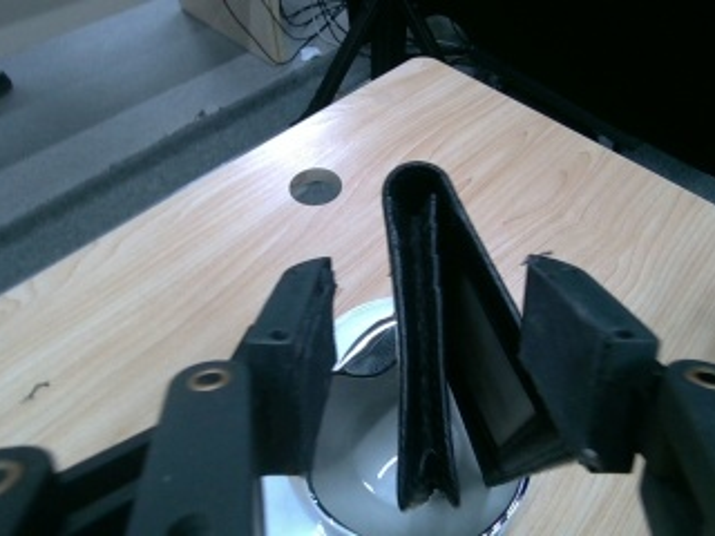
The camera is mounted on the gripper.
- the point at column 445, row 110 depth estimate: 0.528 m
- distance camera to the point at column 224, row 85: 1.594 m
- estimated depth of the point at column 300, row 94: 1.568 m
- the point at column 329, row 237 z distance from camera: 0.424 m
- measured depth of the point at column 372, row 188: 0.458 m
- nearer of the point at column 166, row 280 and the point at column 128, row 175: The point at column 166, row 280
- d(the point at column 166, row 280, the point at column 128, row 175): 1.107 m
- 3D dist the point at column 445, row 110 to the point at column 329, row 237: 0.217 m
